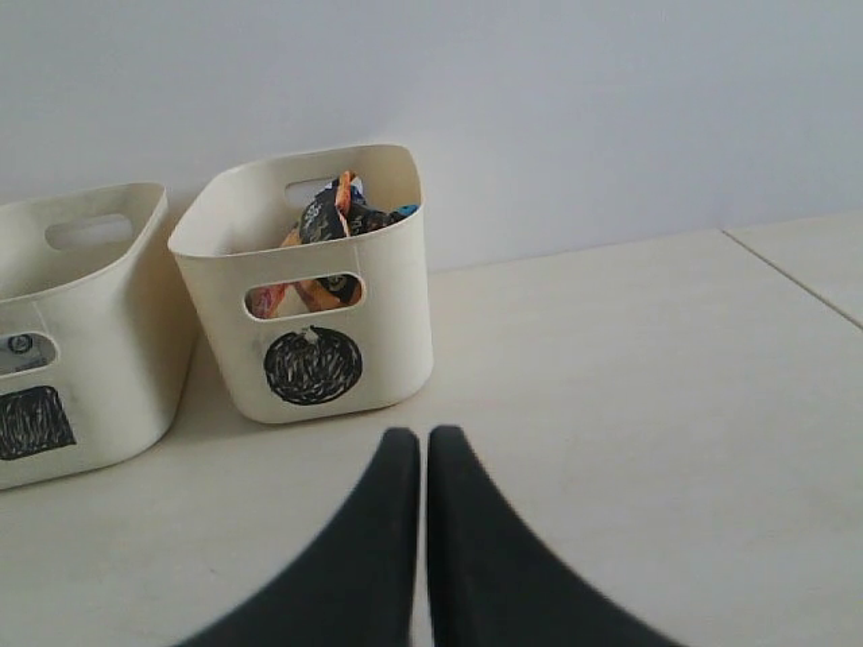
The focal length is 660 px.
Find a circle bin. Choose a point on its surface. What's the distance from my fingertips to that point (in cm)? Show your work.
Where the fingertips would meet: pixel (426, 471), depth ≈ 12.0 cm
Circle bin: pixel (229, 235), depth ≈ 59.6 cm
Forward = object depth - fingertip depth = 59.6 - 12.0 = 47.6 cm
Right of the fingertips ≈ -17.8 cm
Down from the fingertips ≈ -8.6 cm
Total distance = √(forward² + right² + down²) = √(47.6² + (-17.8)² + (-8.6)²) = 51.5 cm
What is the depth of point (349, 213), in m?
0.56
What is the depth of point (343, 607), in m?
0.07
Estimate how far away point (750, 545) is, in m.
0.34
